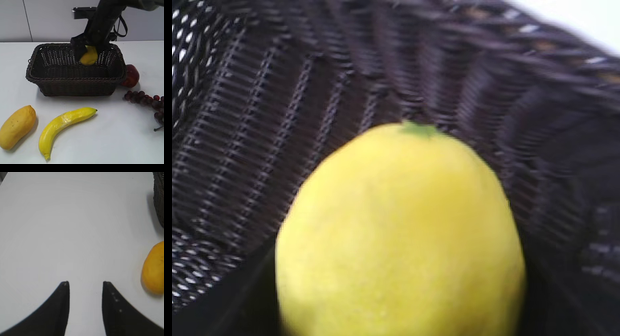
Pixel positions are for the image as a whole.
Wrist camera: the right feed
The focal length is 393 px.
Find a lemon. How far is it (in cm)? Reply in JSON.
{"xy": [400, 264], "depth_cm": 7.8}
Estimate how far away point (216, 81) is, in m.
0.243
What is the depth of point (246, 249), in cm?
24.8
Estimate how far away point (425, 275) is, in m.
0.078
